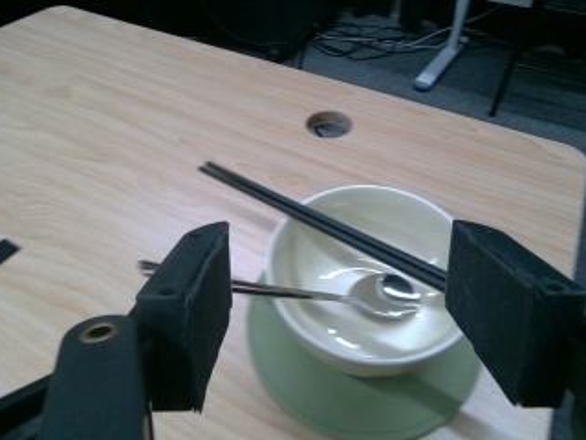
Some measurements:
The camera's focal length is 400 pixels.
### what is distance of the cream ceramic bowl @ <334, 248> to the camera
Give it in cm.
~27.2 centimeters

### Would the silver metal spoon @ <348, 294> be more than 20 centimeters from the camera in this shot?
Yes

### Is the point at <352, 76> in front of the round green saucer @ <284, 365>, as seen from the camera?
No

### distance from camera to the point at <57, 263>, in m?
~0.318 meters

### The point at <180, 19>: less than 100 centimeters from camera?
No

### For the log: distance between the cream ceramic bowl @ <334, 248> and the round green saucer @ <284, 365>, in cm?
~8.3 centimeters

